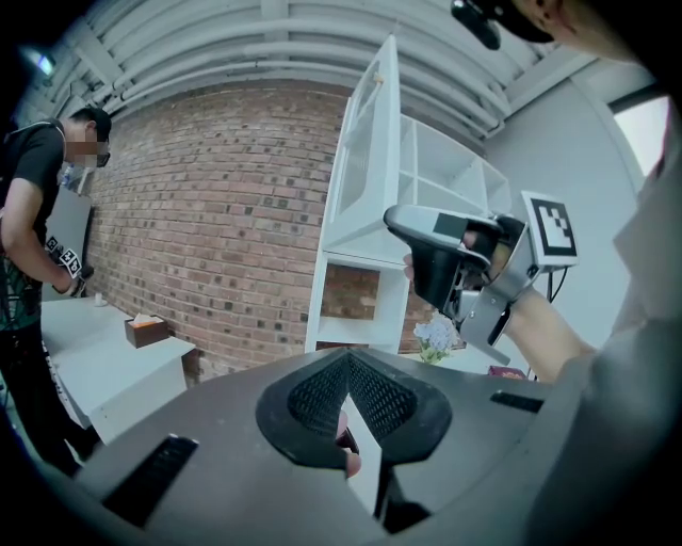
(1) What depth does the camera see pixel [447, 230] at?
Solution: 127 mm
(2) What's the camera depth reading for pixel [410, 291]?
Solution: 816 mm
(3) How far apart, point to point, are pixel [258, 293] and pixel [195, 269]?
Solution: 363 mm
